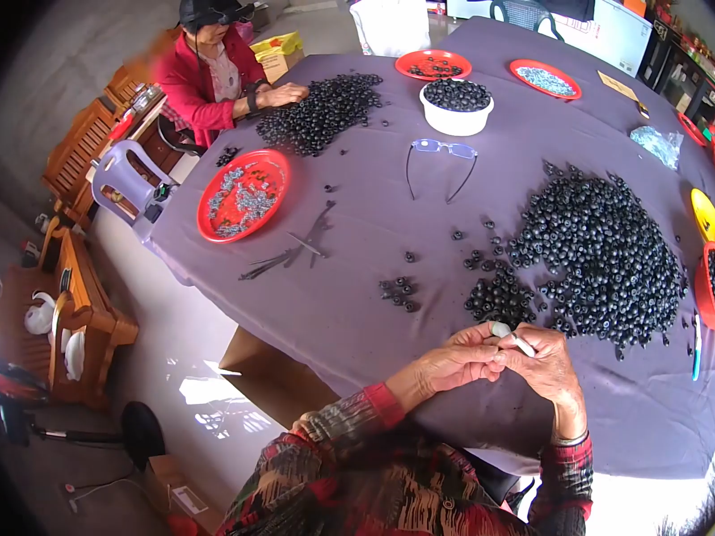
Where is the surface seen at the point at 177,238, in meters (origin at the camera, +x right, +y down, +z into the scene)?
(-0.498, -0.081, 0.638)

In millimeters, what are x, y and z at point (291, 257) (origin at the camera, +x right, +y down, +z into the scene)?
(-123, -19, 503)

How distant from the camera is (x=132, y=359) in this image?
1.127m

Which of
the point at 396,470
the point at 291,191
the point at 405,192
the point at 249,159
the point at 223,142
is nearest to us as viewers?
the point at 396,470

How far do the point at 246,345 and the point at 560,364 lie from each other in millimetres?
740

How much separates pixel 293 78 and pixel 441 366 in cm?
96.4

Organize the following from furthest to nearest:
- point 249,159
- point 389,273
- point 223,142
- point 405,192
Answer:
point 223,142
point 249,159
point 405,192
point 389,273

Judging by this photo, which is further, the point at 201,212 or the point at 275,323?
the point at 201,212

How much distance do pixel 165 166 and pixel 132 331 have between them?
1163mm

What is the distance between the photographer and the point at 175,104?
604 mm

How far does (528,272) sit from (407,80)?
0.633 metres

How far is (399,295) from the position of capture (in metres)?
0.428

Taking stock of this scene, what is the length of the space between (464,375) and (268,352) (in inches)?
24.44

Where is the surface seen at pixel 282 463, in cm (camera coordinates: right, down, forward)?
(-9.4, 22.9, 25.8)

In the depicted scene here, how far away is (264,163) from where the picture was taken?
24.87 inches

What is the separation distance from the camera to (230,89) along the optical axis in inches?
30.09

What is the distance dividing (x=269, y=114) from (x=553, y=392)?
0.933 metres

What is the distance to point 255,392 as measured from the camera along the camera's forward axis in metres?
0.696

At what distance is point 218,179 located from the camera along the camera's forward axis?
62.3 centimetres

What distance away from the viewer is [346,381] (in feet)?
1.337

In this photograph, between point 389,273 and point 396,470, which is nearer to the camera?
point 396,470

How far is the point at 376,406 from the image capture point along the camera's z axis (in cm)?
34.1

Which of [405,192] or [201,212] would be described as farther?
[201,212]
